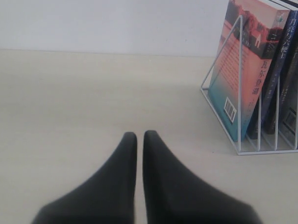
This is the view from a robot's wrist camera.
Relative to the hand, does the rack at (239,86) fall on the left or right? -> right
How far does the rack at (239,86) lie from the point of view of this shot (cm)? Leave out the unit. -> 38.6
